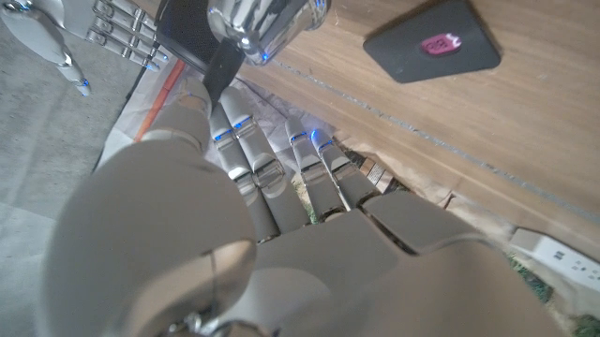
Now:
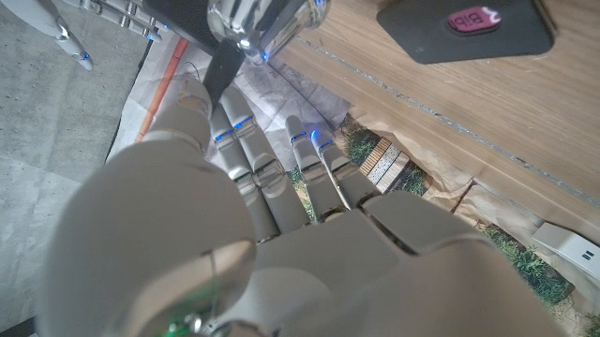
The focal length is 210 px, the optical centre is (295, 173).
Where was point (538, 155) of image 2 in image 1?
[503, 160]
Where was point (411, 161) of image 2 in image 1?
[394, 179]
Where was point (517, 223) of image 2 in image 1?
[494, 231]
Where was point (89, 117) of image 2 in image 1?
[69, 148]
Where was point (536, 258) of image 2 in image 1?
[516, 264]
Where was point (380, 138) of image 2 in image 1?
[364, 158]
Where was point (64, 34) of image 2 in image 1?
[67, 61]
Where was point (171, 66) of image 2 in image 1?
[160, 98]
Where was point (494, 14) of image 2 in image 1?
[455, 39]
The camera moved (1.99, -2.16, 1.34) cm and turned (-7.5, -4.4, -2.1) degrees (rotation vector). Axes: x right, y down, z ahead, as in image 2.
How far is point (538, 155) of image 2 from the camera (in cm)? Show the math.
In image 1: (503, 160)
Lens distortion: small
Corrected for the turn = (503, 160) rotated by (7.5, 4.4, 2.1) degrees = (542, 138)
Shift in y = 138 - 155 = -17 px
Pixels from centre = 138 - 173 = -35 px
Depth = (focal length * move down - pixels from centre * move ahead) / shift = (210 * (-2.16) - (-35) * 1.34) / (-17) = (-453.6 - (-46.9)) / (-17) = -406.7 / (-17) = 23.9 cm
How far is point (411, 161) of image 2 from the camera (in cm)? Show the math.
In image 1: (394, 179)
Lens distortion: small
Corrected for the turn = (394, 179) rotated by (7.5, 4.4, 2.1) degrees = (415, 155)
Shift in y = 155 - 161 = -6 px, too small to triangulate
Estimated depth: about 54.4 cm
